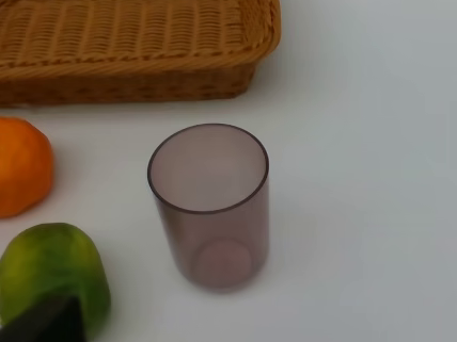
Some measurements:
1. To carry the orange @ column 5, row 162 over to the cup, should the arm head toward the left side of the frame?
no
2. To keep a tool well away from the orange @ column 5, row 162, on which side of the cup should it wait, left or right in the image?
right
